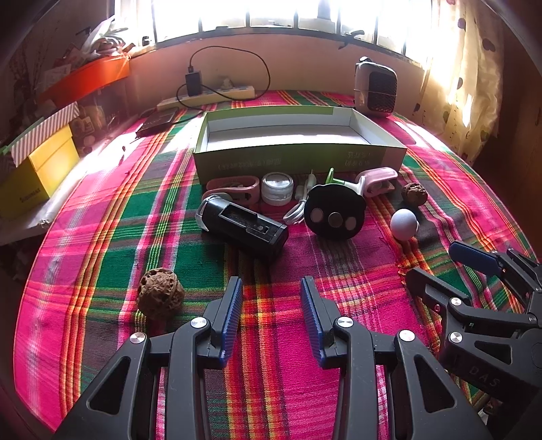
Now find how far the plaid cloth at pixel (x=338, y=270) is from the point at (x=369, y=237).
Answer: 4.3 centimetres
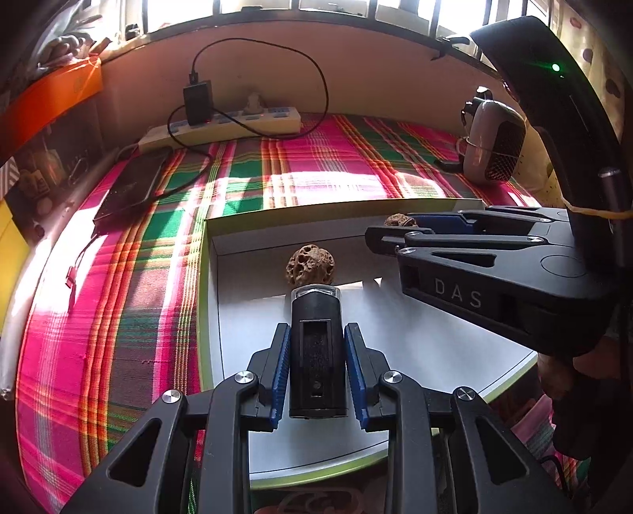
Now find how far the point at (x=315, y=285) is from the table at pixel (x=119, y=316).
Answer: 14.2 centimetres
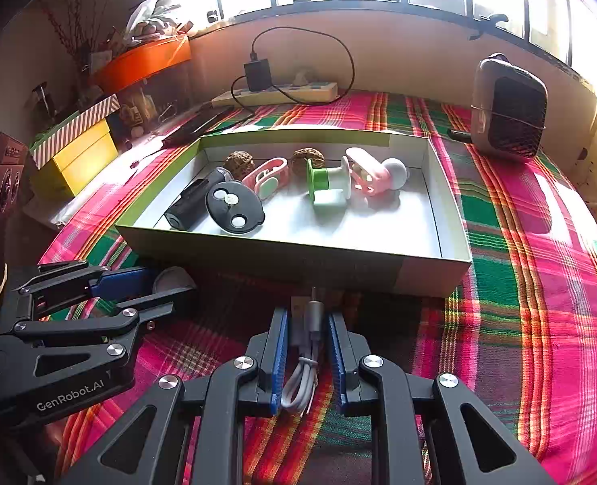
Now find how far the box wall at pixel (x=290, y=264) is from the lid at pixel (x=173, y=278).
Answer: 7.5 centimetres
